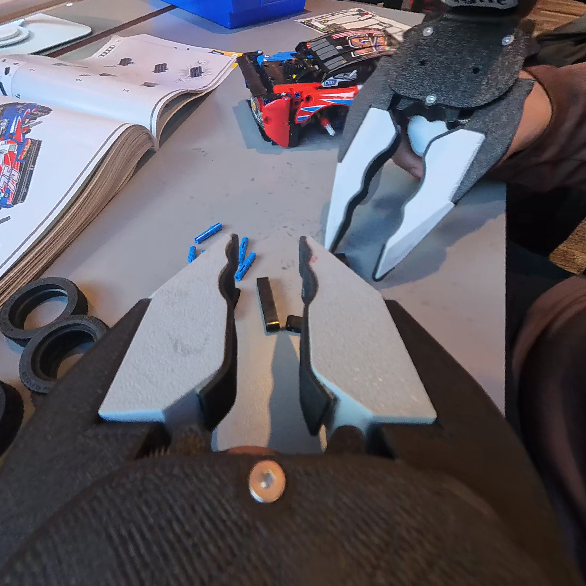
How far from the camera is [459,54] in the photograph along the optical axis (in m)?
0.175

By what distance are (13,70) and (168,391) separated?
1.312ft

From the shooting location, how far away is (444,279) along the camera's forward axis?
0.227m

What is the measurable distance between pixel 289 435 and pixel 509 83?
0.220 m

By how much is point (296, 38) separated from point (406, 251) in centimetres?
47.7

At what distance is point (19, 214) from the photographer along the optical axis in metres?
0.195

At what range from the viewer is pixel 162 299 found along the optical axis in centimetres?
9.1

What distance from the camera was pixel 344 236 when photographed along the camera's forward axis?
24.2 centimetres

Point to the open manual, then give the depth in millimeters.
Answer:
(3, 178), 209 millimeters

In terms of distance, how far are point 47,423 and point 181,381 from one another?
2.6 cm

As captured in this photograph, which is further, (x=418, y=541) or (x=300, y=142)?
(x=300, y=142)

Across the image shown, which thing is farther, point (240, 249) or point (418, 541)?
point (240, 249)

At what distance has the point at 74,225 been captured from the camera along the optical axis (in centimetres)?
21.0

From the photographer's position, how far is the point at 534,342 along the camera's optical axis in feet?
0.972

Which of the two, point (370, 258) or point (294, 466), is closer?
point (294, 466)

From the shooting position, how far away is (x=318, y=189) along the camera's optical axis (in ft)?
0.885

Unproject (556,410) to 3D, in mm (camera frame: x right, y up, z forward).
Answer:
(183, -80, 239)

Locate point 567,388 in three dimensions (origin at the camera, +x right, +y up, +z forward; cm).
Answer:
(19.2, -6.5, 23.9)
